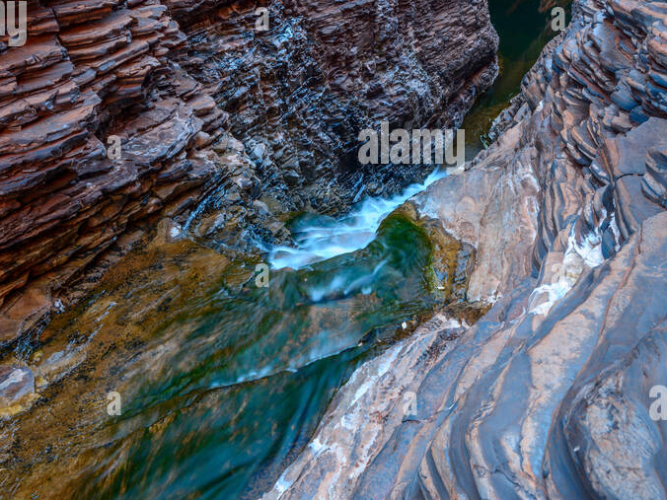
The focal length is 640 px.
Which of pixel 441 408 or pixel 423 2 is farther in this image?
pixel 423 2

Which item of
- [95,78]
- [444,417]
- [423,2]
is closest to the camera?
[444,417]

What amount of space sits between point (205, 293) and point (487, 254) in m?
4.97

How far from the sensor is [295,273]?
10.5 m

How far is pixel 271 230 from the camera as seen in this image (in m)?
12.1

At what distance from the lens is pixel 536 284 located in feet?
26.7

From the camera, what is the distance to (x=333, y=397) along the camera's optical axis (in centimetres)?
845

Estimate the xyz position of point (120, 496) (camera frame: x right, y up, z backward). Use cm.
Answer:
(-223, -262, -746)

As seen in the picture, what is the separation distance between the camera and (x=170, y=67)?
1172 cm

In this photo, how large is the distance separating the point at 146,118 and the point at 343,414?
6071 mm

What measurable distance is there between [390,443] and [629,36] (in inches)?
429

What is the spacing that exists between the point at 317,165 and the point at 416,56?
5615mm

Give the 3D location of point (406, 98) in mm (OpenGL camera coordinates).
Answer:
(2061, 4270, -17492)

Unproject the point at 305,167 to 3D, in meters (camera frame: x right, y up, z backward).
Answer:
(-0.61, 1.95, -14.94)

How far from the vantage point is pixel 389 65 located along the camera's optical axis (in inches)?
684

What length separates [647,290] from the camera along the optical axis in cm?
566

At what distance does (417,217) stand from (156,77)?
5.69 meters

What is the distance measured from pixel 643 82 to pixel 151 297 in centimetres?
913

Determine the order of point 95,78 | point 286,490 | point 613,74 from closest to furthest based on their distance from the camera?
point 286,490 < point 95,78 < point 613,74

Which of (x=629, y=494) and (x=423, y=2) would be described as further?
(x=423, y=2)

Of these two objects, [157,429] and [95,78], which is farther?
[95,78]

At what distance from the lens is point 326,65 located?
1581 cm

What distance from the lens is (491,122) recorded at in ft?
70.0
